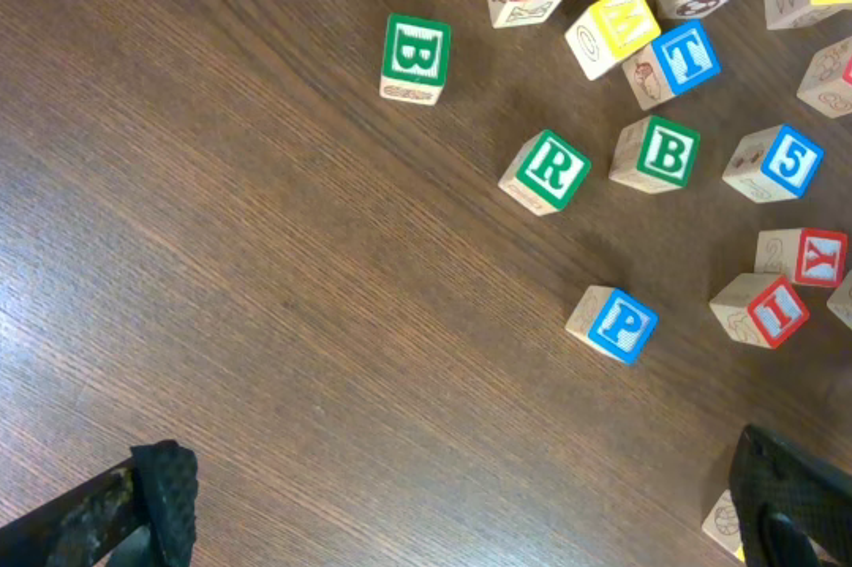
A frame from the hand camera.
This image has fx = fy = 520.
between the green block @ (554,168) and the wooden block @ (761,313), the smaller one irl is the green block.
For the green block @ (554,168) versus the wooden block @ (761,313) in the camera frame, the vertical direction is up.
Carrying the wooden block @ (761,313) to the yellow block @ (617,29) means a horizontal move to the left in the frame.
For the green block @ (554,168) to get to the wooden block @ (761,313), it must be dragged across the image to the right.
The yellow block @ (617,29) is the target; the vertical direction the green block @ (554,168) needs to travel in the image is up.
